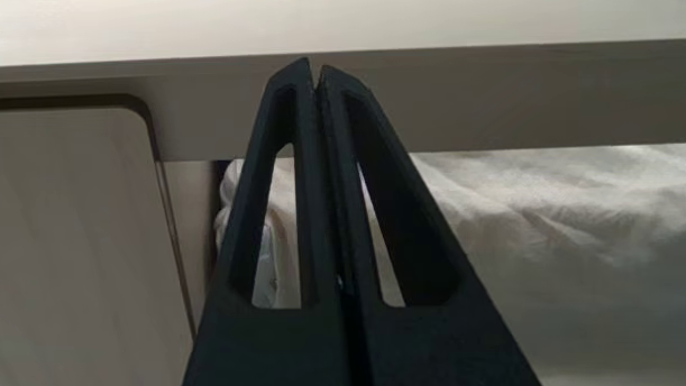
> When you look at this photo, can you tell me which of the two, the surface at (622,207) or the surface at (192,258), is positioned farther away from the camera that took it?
surface at (622,207)
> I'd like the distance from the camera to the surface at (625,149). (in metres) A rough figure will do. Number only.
0.87
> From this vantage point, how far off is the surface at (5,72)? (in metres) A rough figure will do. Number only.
0.48
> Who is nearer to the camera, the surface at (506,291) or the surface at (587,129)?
surface at (587,129)
